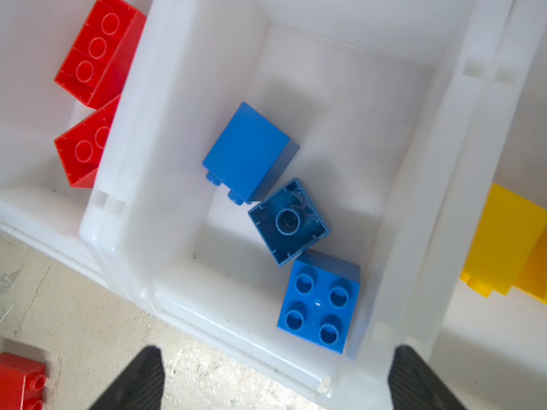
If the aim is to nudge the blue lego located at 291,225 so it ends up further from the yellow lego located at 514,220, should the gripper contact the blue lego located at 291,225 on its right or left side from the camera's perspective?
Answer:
Right.
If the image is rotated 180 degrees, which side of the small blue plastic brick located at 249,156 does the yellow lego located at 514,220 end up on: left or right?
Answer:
Left.
